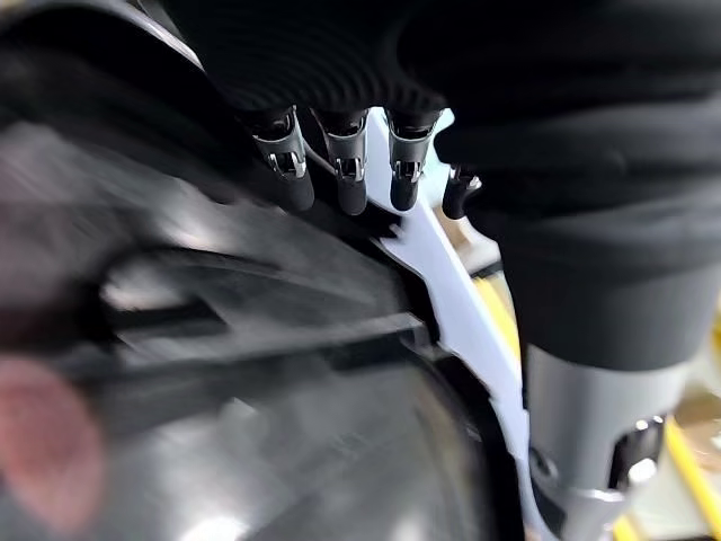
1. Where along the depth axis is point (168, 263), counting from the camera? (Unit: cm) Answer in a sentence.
From the viewpoint of this photo, point (168, 263) is 17.2 cm away.
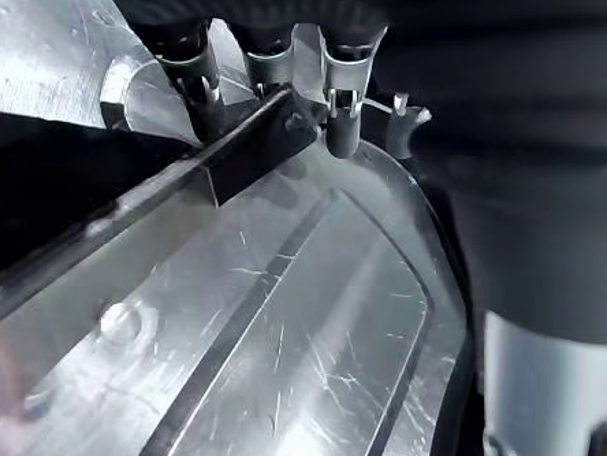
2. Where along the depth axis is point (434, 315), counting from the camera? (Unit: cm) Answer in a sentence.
From the viewpoint of this photo, point (434, 315) is 25.6 cm away.
